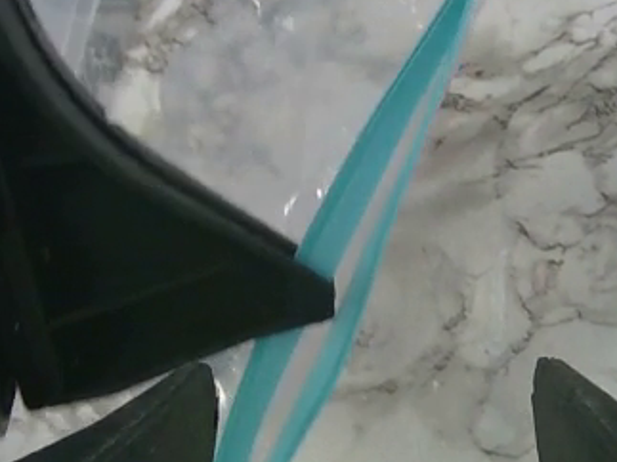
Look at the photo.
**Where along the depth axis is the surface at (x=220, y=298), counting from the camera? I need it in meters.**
I'd estimate 0.210 meters.

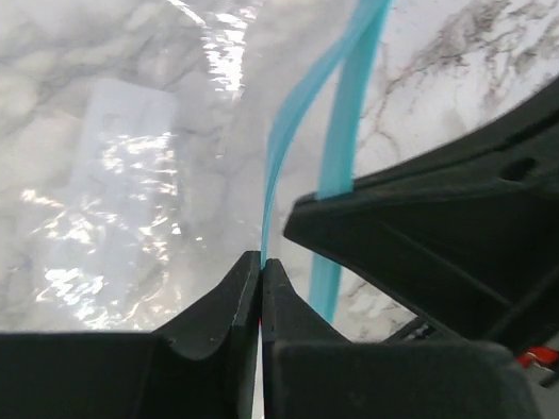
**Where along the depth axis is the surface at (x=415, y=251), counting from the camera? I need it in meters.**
I'd estimate 0.141 meters.

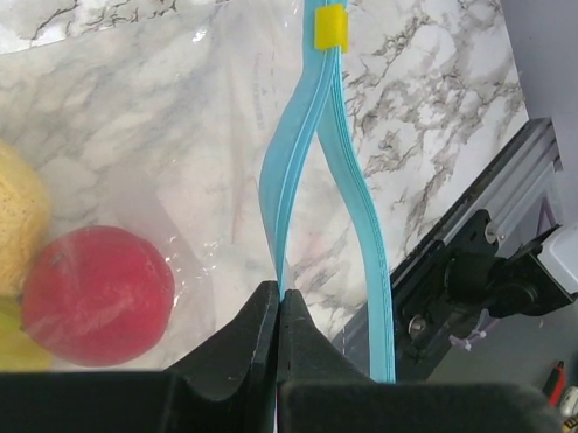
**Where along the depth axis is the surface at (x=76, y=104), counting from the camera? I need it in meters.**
I'd estimate 0.301 meters.

